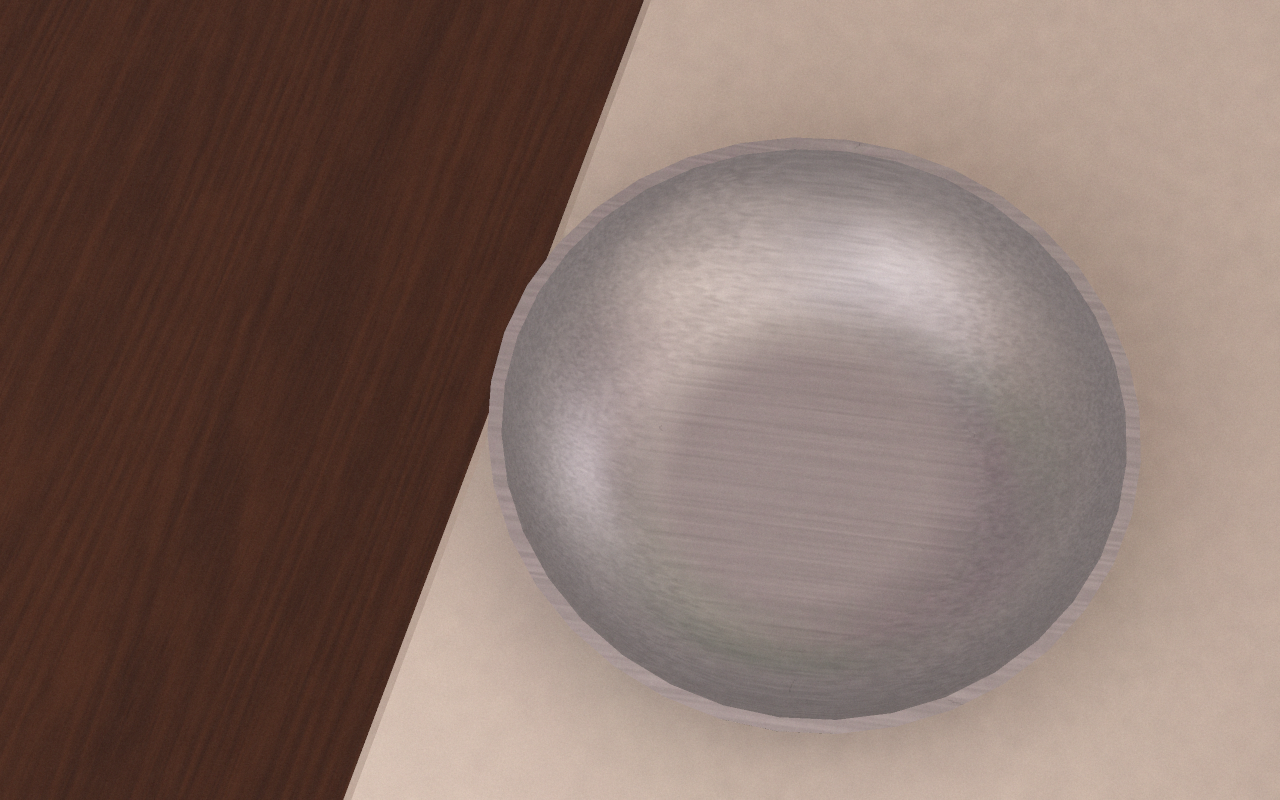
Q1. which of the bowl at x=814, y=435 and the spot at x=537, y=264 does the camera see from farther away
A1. That would be the spot at x=537, y=264.

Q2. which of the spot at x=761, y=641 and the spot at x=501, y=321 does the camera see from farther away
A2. That would be the spot at x=501, y=321.

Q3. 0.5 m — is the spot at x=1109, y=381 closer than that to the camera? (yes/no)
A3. No

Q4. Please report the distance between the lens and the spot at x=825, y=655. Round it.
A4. Roughly 0.65 m from the viewpoint.

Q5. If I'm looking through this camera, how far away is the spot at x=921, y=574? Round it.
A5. Close to 0.66 m.

